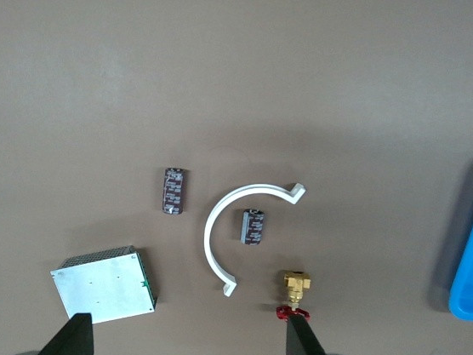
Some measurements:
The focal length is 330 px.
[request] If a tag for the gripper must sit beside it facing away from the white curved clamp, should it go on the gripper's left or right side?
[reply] left
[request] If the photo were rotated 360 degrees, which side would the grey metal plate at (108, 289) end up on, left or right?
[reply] left
